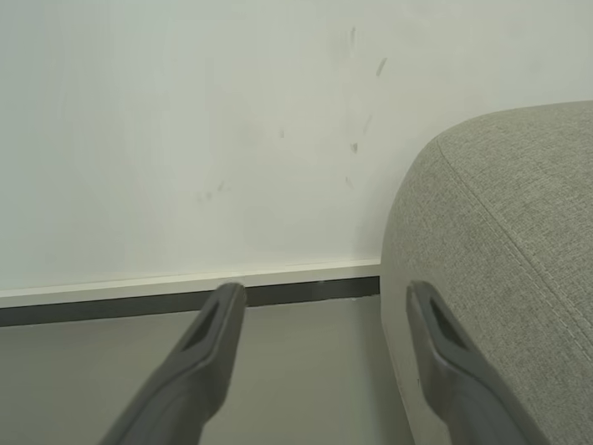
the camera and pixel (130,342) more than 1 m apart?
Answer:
no
